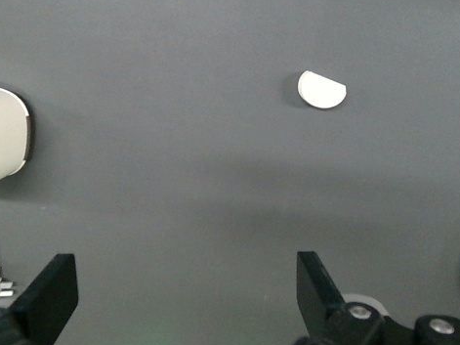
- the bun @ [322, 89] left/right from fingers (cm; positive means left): -16
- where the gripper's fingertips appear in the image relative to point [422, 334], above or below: above
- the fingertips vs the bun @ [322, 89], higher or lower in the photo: lower
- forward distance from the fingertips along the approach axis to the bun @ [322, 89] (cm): 37
